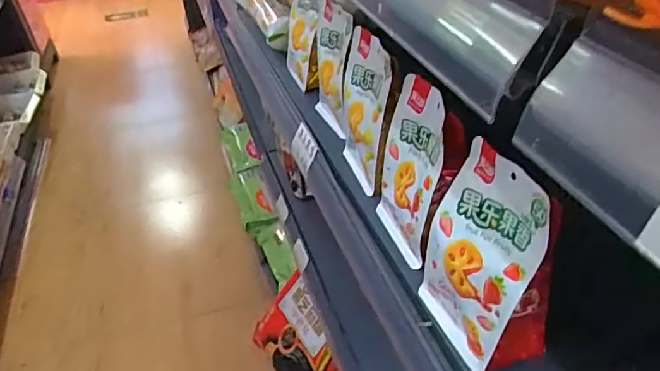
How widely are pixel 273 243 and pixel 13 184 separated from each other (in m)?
1.196

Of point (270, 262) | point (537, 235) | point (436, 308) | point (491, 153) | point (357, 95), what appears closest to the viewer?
point (537, 235)

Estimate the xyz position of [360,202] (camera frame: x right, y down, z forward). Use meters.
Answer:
(0.034, 0.019, 0.543)

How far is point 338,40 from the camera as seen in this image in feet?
2.004

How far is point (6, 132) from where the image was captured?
2.061m

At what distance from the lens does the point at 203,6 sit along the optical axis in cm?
229.2

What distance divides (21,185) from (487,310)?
7.225ft

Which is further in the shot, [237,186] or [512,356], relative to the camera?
[237,186]

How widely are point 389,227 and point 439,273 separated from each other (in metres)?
0.098

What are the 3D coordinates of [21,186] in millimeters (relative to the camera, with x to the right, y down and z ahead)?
(-1257, 4, 2092)

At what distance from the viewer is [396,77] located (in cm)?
46.6

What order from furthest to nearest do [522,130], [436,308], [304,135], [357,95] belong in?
[304,135] → [357,95] → [436,308] → [522,130]

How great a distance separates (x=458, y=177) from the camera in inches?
15.01

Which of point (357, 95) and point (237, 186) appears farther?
point (237, 186)

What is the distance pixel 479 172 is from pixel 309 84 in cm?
44.3

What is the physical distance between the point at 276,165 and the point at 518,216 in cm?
100.3

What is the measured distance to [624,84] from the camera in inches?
6.67

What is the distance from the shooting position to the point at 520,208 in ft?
1.080

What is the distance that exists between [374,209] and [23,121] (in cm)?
222.1

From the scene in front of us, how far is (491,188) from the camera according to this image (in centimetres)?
35.5

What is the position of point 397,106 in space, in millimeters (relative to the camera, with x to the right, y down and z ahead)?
(63, -73, 463)

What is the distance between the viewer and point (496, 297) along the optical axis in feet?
1.136

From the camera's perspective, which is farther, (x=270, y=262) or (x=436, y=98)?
(x=270, y=262)
